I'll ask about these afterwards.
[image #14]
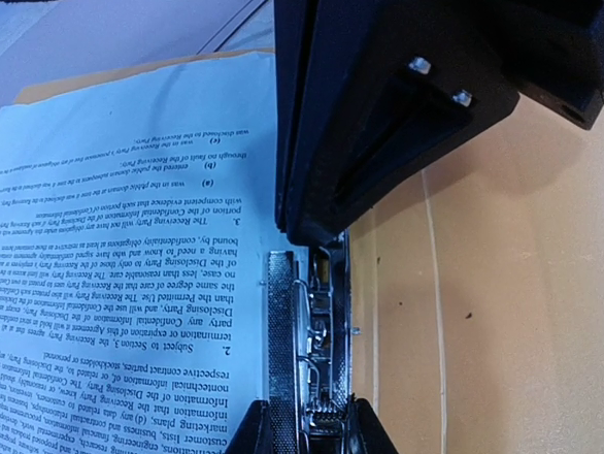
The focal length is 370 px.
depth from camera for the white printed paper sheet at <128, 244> 13.0cm
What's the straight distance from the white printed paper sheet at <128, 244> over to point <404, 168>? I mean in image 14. 10.4cm
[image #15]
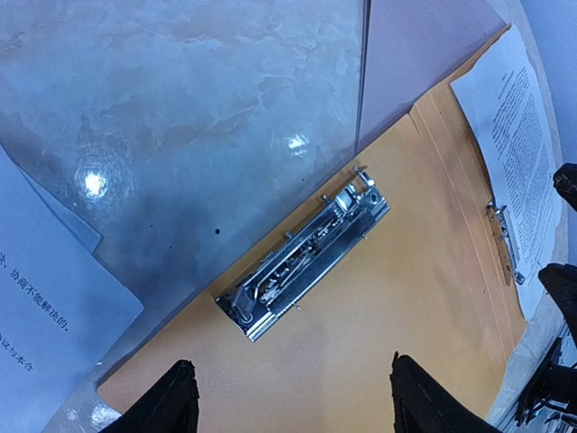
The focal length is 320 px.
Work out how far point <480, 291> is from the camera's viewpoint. 23.6cm
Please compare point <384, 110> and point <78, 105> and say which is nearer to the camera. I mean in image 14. point <384, 110>
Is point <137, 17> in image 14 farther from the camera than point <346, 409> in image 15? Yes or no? yes
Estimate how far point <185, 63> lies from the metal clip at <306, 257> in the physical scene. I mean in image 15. 10.4cm
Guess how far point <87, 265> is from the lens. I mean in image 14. 12.9cm
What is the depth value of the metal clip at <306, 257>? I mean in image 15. 14.4cm
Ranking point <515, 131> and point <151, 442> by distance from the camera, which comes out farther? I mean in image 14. point <515, 131>
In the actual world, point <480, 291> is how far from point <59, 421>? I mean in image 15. 30.3cm
